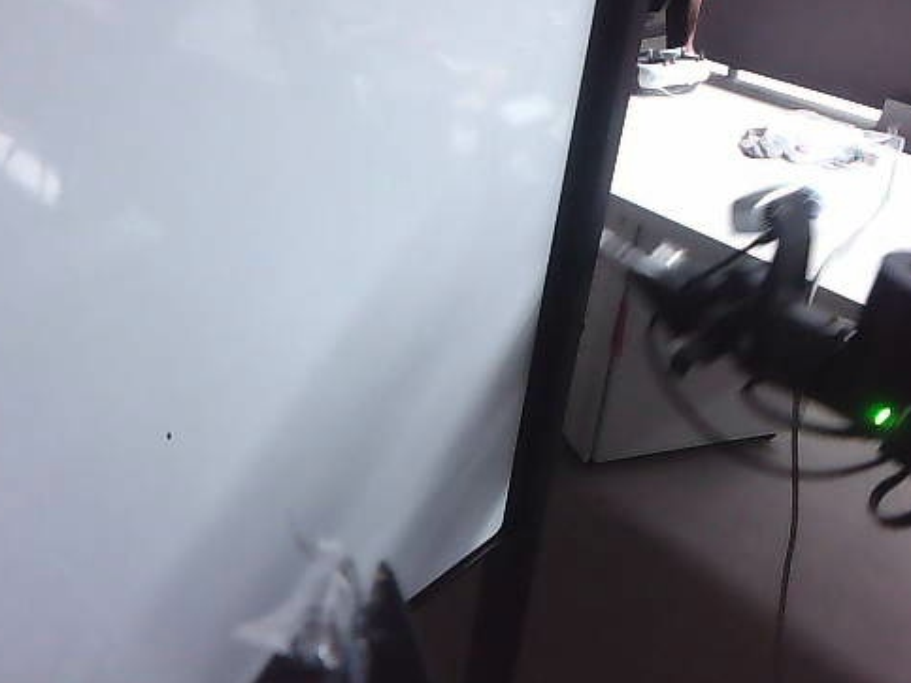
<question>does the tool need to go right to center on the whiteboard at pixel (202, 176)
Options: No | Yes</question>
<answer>No</answer>
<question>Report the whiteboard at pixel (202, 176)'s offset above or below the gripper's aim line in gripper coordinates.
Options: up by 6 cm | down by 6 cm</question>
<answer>down by 6 cm</answer>
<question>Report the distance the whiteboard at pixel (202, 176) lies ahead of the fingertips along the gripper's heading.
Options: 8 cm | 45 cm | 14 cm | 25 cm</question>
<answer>25 cm</answer>
